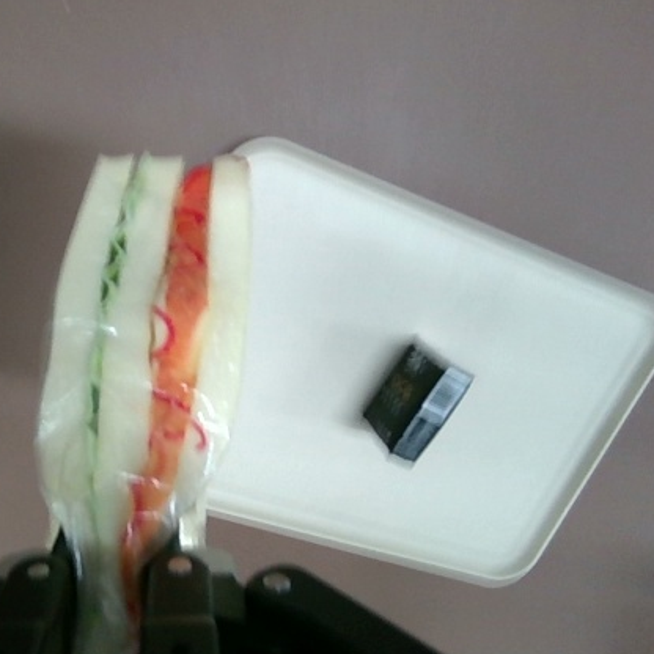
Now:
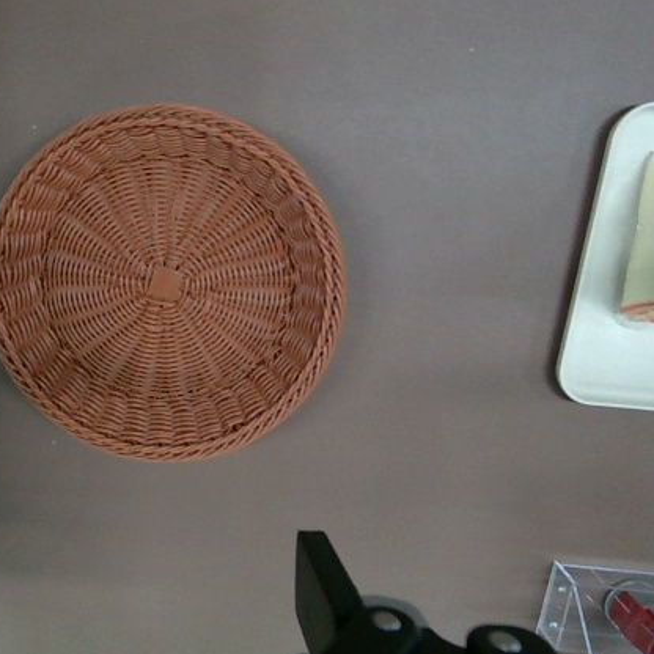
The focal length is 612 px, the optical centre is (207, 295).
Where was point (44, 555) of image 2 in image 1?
out of view
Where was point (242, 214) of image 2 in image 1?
out of view
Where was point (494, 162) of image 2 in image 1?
[73, 165]
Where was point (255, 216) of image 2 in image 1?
out of view
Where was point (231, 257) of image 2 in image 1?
out of view
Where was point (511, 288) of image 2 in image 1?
hidden
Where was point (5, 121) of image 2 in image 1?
out of view
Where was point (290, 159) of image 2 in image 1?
out of view
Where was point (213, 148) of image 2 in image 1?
out of view
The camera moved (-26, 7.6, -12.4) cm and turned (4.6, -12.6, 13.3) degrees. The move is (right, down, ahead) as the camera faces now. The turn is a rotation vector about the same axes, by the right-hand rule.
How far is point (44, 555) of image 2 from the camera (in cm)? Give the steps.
Same point in image 1: out of view, so can't triangulate
Depth ≈ 61.1 cm
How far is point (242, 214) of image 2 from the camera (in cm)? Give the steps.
Same point in image 1: out of view, so can't triangulate
Depth ≈ 52.2 cm
